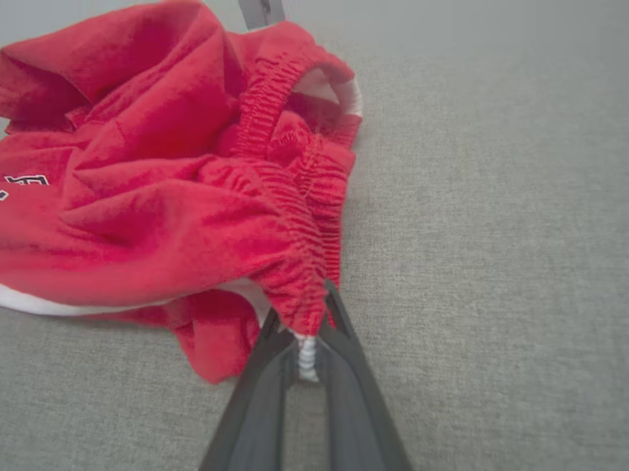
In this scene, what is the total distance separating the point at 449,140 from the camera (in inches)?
6.42

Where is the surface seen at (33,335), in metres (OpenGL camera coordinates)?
(-0.137, -0.049, -0.145)

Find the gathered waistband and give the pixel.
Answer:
(306,320)

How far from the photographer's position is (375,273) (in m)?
0.13

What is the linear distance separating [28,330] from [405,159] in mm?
204

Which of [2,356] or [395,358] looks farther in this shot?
[2,356]

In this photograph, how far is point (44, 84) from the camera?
7.91 inches

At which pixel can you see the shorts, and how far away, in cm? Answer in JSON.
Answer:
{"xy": [159, 117], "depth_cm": 13.3}

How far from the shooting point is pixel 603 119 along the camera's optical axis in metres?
0.15

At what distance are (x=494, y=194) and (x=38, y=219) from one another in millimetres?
205

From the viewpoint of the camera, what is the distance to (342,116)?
0.548 ft

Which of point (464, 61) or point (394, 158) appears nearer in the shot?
point (394, 158)

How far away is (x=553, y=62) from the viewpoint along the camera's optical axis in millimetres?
191

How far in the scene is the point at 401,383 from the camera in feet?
0.34

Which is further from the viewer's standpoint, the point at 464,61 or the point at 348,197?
the point at 464,61

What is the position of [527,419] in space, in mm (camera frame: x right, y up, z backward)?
(63, -54, -91)

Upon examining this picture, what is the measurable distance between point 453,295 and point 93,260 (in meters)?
0.14

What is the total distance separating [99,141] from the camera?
0.13m
